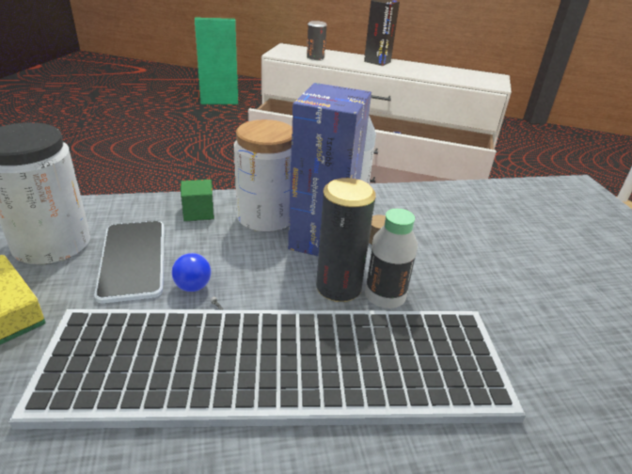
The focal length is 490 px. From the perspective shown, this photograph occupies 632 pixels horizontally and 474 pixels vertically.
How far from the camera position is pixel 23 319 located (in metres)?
0.476

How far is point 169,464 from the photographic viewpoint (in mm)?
387

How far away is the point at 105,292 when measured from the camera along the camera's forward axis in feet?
1.734

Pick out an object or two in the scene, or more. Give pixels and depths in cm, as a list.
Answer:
- bottle (391, 260): 50.9 cm
- phone (131, 262): 57.2 cm
- cube (197, 200): 64.7 cm
- can (344, 238): 49.5 cm

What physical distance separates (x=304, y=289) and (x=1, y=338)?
12.07 inches

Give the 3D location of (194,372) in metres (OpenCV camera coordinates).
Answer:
(-0.110, 0.123, 0.443)

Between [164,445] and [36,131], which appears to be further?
[36,131]

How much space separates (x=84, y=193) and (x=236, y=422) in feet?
6.813

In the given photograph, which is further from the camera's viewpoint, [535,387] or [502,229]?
[502,229]

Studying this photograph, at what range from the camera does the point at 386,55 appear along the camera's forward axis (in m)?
1.732

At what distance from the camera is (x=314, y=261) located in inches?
23.94

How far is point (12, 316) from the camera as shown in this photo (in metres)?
0.467

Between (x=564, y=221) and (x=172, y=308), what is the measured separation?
567mm

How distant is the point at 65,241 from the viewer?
0.565 m

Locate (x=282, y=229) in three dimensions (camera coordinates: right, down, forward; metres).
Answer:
(-0.045, -0.011, 0.663)

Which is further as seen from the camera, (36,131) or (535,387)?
(36,131)

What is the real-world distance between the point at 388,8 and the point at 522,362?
4.752 ft

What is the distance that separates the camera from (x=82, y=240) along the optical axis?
58.7cm
